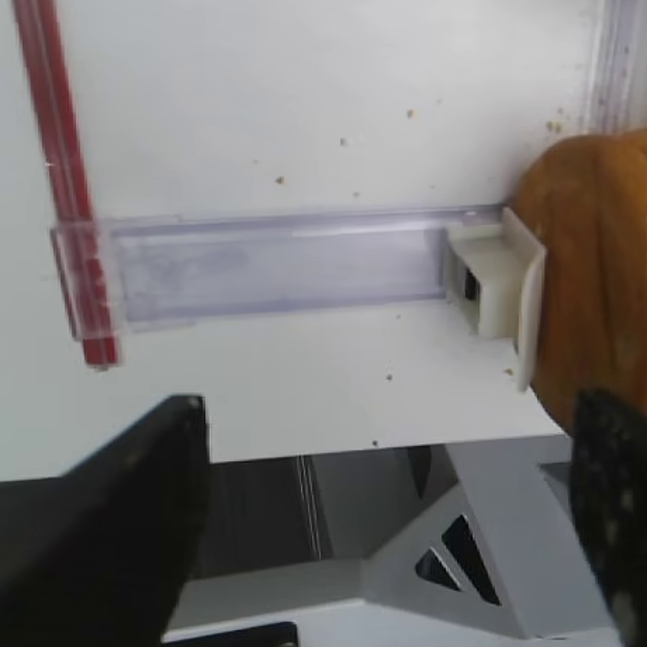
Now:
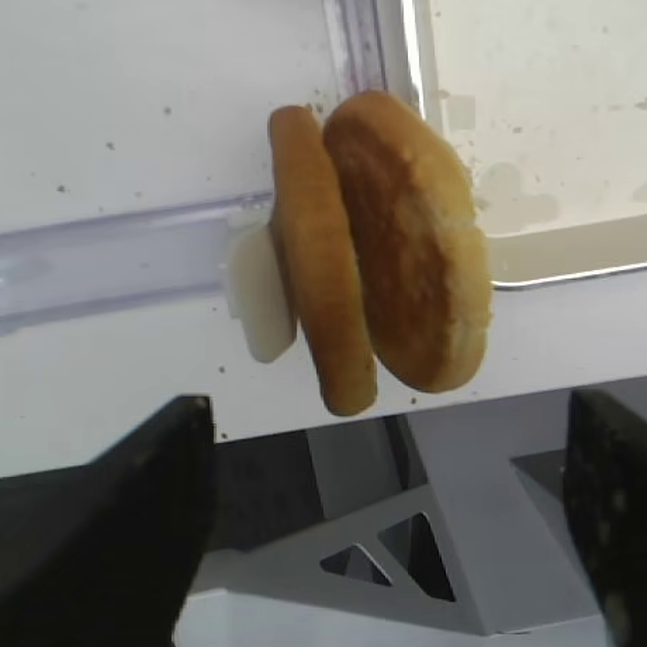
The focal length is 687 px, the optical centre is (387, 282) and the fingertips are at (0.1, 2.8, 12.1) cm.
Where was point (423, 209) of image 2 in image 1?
out of view
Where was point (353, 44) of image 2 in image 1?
[611, 68]
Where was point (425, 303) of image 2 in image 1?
out of view
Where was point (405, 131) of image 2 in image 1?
out of view
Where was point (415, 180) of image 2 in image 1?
out of view
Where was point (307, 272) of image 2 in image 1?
out of view
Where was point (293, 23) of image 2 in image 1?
[557, 37]
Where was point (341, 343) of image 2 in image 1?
out of view
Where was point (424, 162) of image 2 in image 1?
out of view
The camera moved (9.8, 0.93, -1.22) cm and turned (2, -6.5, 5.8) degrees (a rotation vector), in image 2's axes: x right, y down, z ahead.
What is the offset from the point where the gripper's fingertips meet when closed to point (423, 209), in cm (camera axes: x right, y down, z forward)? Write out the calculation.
Same point in image 1: out of view, so can't triangulate
Depth by eye ≈ 16.5 cm
Right of the camera = (x - centre x) × depth / focal length = (423 - 387) × 16.5 / 687 = 0.9 cm
Down from the camera = (y - centre y) × depth / focal length = (209 - 282) × 16.5 / 687 = -1.8 cm
Offset = (right, down, depth) - fingertips = (0.9, -1.8, 16.5) - (0.1, 2.8, 12.1) = (0.8, -4.6, 4.4) cm
Is that point where the fingertips would close? no
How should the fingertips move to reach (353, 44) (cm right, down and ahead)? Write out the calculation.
Same point in image 1: (611, 68)
Lens distortion: small
Corrected for the turn = (611, 68) rotated by (-2, 6.5, -5.8) degrees = (675, 59)
Shift in x = 675 - 353 = 322 px
Pixels from centre = 675 - 387 = 288 px
Depth = (focal length × move right - pixels from centre × move ahead) / shift = (687 × 9.8 - 288 × (-1.22)) / 322 = (6732.6 - (-351.36)) / 322 = 7083.96 / 322 = 22.0 cm
Right of the camera = (x - centre x) × depth / focal length = (353 - 387) × 22.0 / 687 = -1.1 cm
Down from the camera = (y - centre y) × depth / focal length = (44 - 282) × 22.0 / 687 = -7.6 cm
Offset = (right, down, depth) - fingertips = (-1.1, -7.6, 22.0) - (0.1, 2.8, 12.1) = (-1.2, -10.4, 9.9) cm
Is that point where the fingertips would close? no
